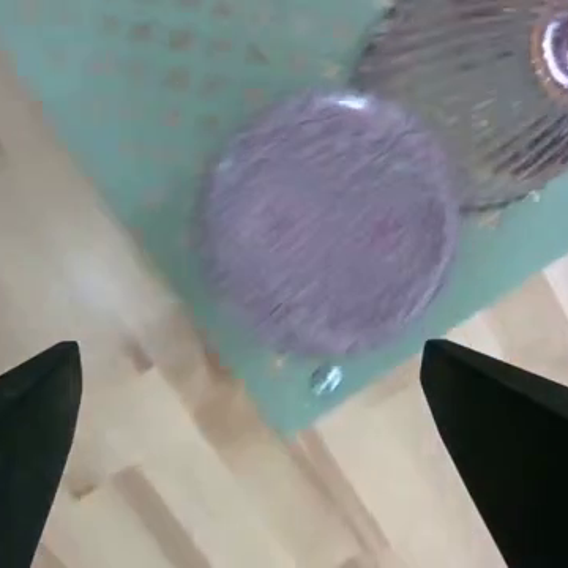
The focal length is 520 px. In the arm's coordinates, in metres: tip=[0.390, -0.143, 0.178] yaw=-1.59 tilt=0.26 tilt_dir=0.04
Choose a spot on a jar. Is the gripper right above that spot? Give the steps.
Jar: pixel (330, 221)
Going straight down, the gripper lands at: (260, 352)
Offset right in the picture ≈ 0.015 m
Offset up in the picture ≈ 0.031 m
Picture right, in the arm's axes = (cos(yaw), sin(yaw)) = (cos(-1.59), sin(-1.59)) = (-0.019, -1.000)
Picture up, in the arm's axes = (-sin(yaw), cos(yaw)) = (1.000, -0.019)
Move = offset right · picture right + offset up · picture up = 0.015 · (-0.019, -1.000) + 0.031 · (1.000, -0.019) = (0.031, -0.016) m
New position = tip + move = (0.390, -0.143) + (0.031, -0.016) = (0.421, -0.159) m
Distance to move = √(0.031² + (-0.016)²) = 0.035 m
Lined up (within 0.02 m)? 0.035 ≥ 0.02, so no
